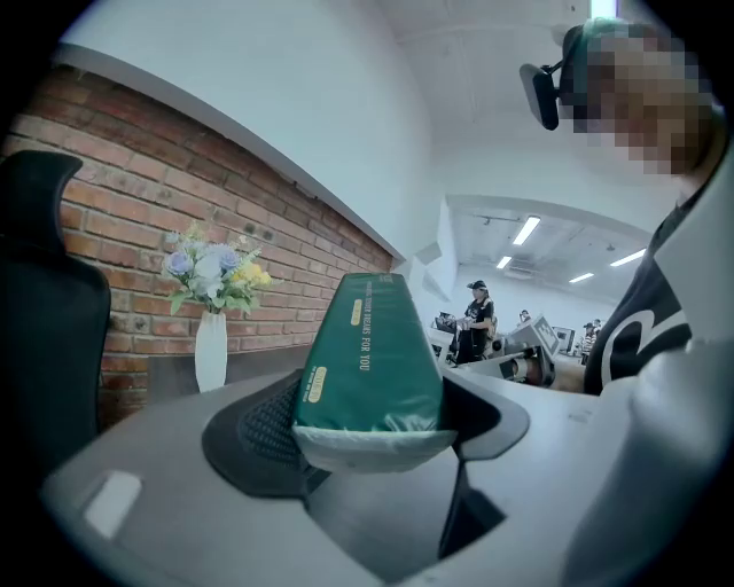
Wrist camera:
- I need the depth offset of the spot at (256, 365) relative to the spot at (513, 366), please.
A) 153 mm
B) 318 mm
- B
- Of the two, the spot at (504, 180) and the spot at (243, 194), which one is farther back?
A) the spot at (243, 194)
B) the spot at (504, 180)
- B
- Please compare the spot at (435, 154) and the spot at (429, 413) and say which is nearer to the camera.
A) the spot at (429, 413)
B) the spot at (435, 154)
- A
